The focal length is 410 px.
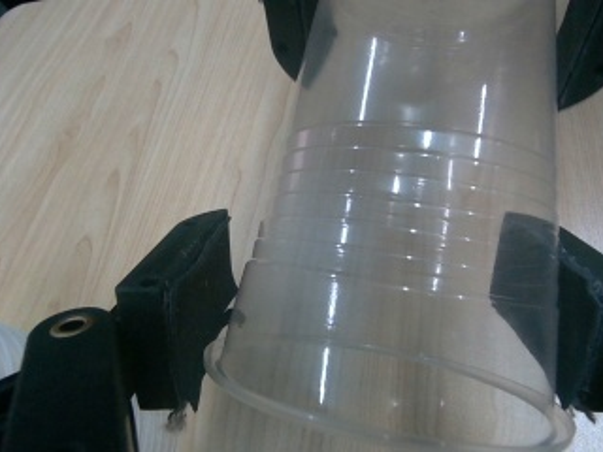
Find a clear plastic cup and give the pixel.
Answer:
(417,189)

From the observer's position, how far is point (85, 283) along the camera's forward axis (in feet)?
0.80

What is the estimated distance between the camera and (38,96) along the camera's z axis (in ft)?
1.18

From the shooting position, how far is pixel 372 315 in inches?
2.62

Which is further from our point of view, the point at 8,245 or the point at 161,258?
the point at 8,245

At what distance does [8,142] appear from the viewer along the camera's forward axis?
33.8 centimetres

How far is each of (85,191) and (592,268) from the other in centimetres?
29.1

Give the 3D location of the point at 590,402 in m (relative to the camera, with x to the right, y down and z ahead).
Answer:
(0.052, 0.032, 0.070)

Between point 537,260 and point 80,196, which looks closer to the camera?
point 537,260

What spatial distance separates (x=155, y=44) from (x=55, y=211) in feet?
0.53

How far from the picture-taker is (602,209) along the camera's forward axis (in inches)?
6.87

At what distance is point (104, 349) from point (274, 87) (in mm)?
241

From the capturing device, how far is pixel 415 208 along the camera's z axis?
0.07m

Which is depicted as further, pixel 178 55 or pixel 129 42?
pixel 129 42

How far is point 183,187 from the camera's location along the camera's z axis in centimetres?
25.7

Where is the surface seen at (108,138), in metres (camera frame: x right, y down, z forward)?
(-0.138, -0.063, 0.303)

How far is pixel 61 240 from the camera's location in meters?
0.27
